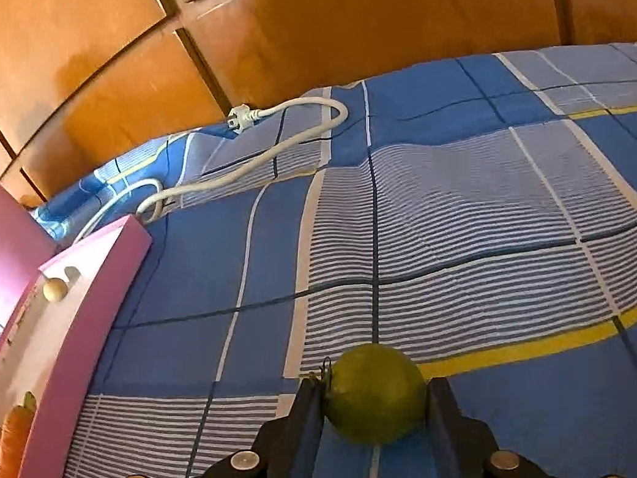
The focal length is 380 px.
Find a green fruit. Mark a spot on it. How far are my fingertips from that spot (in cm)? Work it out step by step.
Where the fingertips would meet: pixel (377, 391), depth ≈ 12.9 cm
Green fruit: pixel (377, 390), depth ≈ 10.4 cm
Forward = object depth - fingertip depth = 10.4 - 12.9 = -2.5 cm
Right of the fingertips ≈ 0.0 cm
Down from the fingertips ≈ -0.7 cm
Distance = √(forward² + right² + down²) = √((-2.5)² + 0.0² + (-0.7)²) = 2.6 cm
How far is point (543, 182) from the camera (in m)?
0.18
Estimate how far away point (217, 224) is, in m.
0.24
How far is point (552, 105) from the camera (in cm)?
21.9
